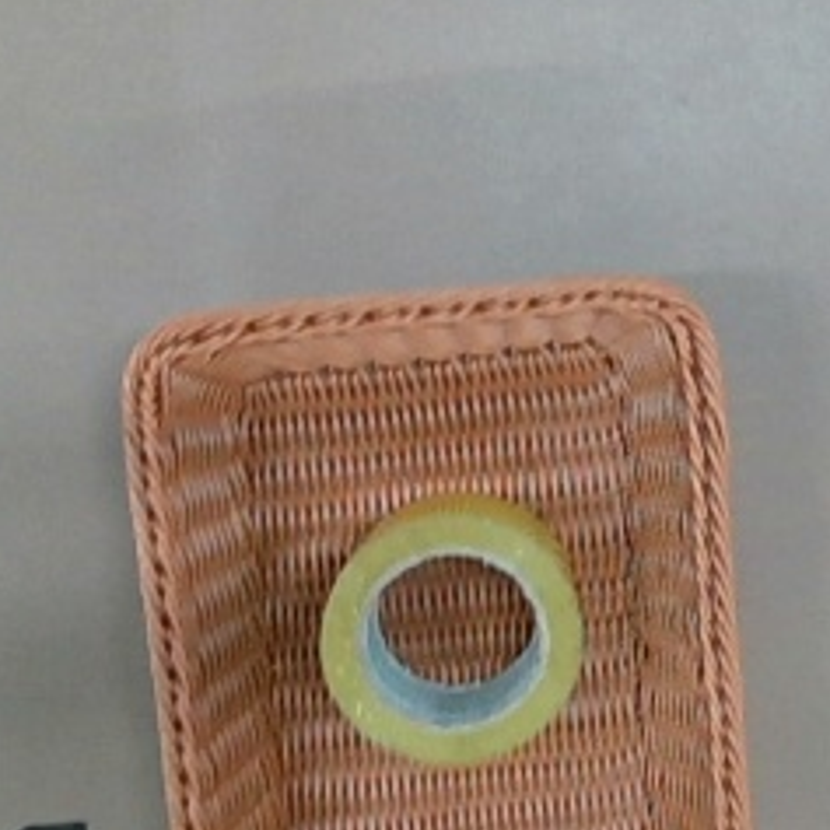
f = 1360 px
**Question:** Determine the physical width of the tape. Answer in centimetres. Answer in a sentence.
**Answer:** For the tape, the width is 11.0 cm.

